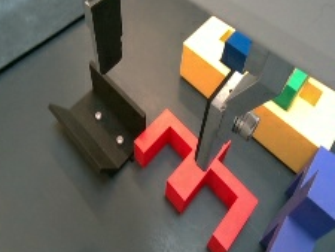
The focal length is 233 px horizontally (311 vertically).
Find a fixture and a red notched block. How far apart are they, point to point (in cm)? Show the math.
Fixture: pixel (100, 130), depth ≈ 36.1 cm
Red notched block: pixel (192, 172), depth ≈ 30.2 cm
Gap across the image ≈ 13.7 cm
Depth gap = 36.1 - 30.2 = 5.9 cm
Total distance = √(gap across the image² + depth gap²) = √(13.7² + 5.9²) = 14.9 cm
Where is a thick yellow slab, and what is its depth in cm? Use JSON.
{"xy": [206, 64], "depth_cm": 36.2}
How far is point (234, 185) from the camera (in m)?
0.294
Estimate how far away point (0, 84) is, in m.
0.412
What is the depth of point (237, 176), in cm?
33.4
